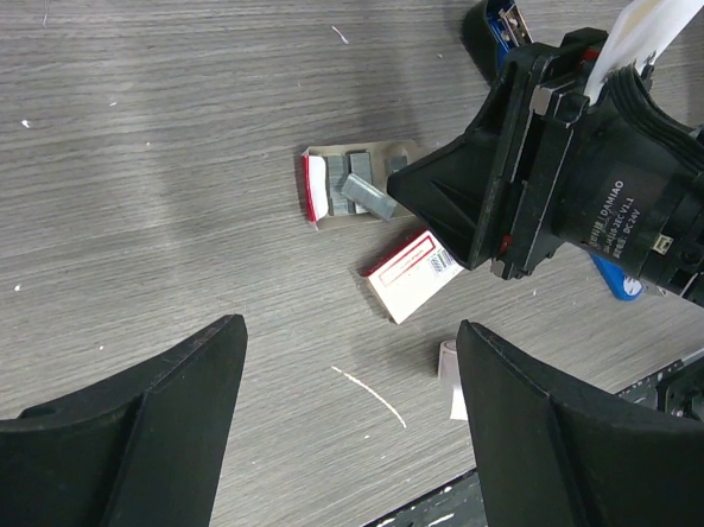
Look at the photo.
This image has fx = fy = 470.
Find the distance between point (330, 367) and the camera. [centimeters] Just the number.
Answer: 29.0
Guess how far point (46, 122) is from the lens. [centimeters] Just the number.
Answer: 20.6
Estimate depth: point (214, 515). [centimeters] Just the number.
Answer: 27.1
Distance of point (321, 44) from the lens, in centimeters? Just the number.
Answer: 25.5
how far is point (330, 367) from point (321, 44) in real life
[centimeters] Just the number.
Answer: 18.7
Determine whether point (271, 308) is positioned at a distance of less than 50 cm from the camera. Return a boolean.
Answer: true
